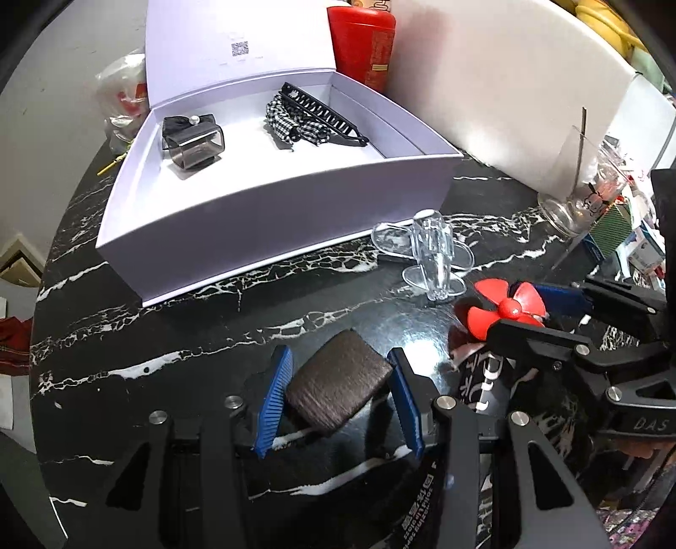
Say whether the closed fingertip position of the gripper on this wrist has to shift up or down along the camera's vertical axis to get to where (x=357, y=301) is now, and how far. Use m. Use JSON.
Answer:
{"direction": "up", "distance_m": 0.026}

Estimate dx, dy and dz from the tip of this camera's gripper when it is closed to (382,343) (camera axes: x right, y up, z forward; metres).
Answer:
(0.025, 0.004, 0.005)

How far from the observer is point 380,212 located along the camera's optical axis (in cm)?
16.1

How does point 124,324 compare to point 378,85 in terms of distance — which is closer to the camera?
point 124,324

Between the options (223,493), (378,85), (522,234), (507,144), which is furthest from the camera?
(378,85)

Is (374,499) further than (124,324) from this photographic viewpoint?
No

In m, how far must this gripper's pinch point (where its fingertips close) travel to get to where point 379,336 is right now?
0.025

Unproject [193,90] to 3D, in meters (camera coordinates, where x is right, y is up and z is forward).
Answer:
(-0.157, 0.215, 0.191)

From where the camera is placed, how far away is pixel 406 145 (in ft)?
0.615

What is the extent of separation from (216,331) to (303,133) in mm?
203

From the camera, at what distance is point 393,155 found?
0.683 ft

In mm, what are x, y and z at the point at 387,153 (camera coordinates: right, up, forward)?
(47, 122, 214)

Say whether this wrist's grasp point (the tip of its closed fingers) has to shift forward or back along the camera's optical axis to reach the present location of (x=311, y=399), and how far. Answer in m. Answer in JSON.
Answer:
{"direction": "back", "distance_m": 0.044}

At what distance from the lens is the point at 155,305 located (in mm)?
134

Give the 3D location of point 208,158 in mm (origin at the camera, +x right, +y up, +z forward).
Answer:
(-124, 123, 207)

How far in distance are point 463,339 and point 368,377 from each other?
0.262ft

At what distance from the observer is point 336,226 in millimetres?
156

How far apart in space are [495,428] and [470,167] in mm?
270

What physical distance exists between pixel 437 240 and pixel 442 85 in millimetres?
237

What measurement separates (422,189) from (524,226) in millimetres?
135

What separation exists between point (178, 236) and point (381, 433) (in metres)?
0.138

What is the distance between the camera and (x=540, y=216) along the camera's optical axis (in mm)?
216

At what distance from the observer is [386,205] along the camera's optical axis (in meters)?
0.156

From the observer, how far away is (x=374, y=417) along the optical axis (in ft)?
0.378

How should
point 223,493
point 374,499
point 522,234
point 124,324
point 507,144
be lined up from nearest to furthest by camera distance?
point 223,493 < point 374,499 < point 124,324 < point 522,234 < point 507,144

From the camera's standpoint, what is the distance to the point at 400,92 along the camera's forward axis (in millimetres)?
286

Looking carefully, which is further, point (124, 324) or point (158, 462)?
point (124, 324)
